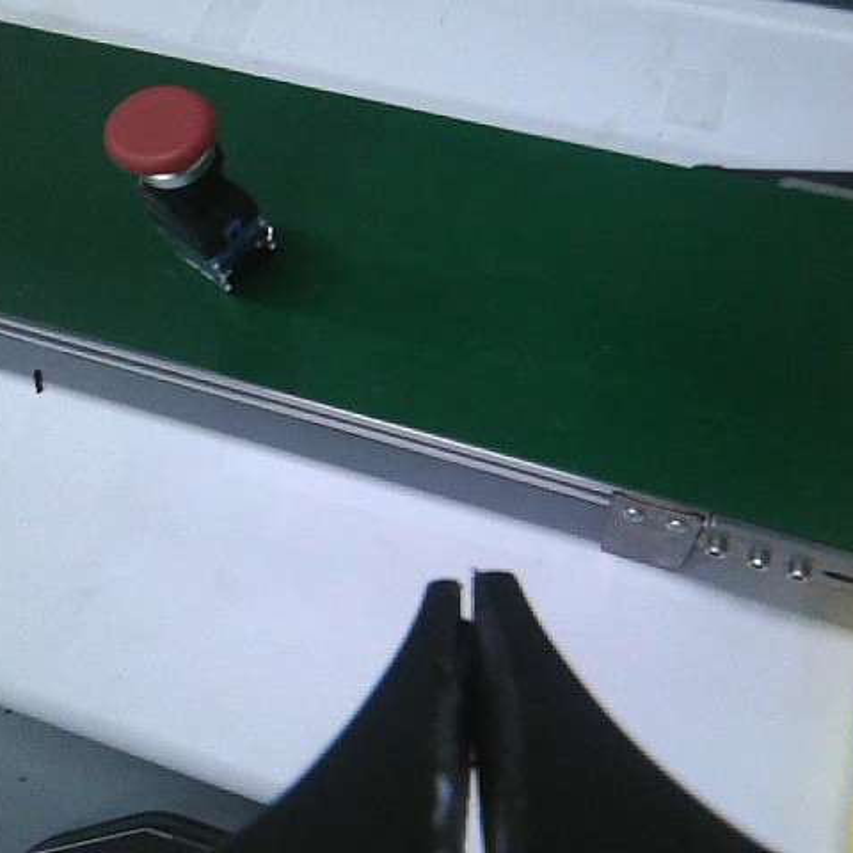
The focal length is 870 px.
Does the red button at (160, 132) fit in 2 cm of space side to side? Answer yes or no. no
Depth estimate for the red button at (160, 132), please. 29.6 cm
